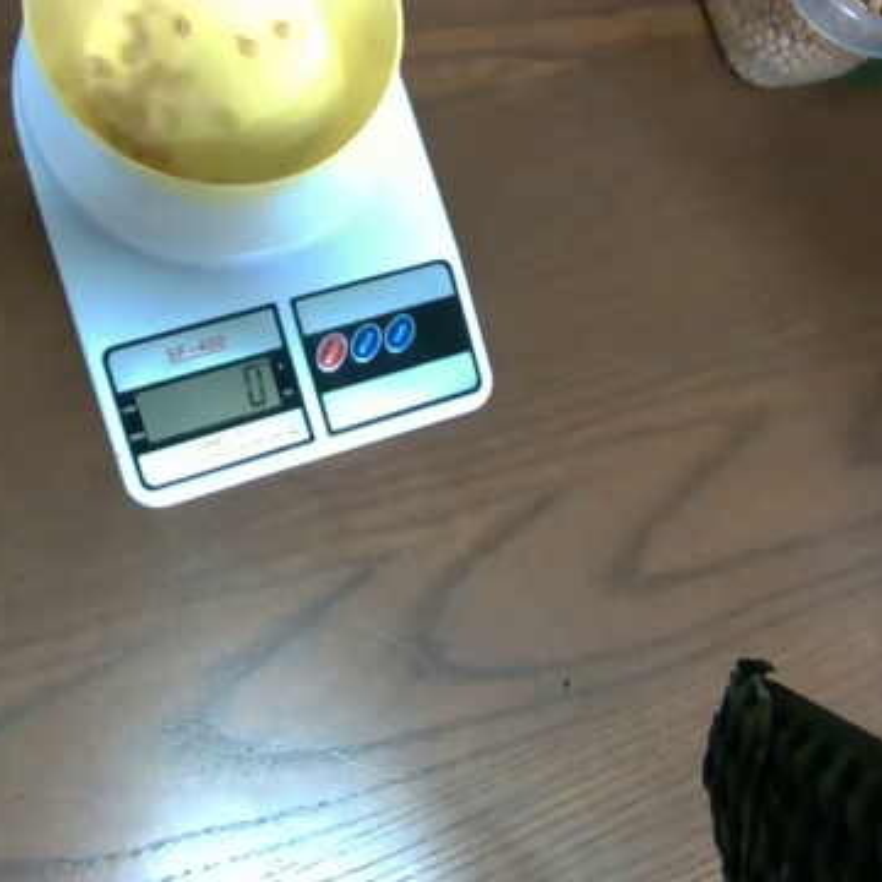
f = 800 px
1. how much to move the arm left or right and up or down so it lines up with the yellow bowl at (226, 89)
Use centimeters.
left by 4.3 / up by 6.0
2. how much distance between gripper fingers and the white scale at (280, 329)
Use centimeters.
22.8
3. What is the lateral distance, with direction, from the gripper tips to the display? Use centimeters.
left by 4.4
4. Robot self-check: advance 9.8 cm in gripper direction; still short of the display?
yes
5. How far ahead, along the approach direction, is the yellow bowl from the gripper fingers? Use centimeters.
24.6
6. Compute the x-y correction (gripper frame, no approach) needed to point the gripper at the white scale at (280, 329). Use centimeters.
left by 2.4 / down by 2.5
